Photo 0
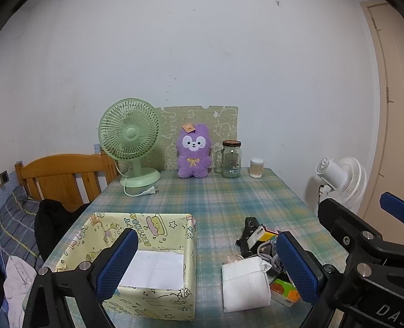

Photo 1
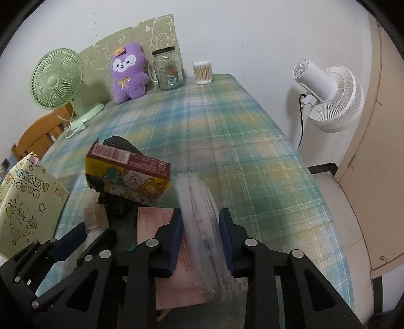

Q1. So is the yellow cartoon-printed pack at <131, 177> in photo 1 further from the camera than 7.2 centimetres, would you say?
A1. Yes.

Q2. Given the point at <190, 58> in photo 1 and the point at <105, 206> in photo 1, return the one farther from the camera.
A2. The point at <190, 58> in photo 1.

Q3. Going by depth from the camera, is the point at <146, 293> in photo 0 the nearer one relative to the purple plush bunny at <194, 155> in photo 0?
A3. Yes.

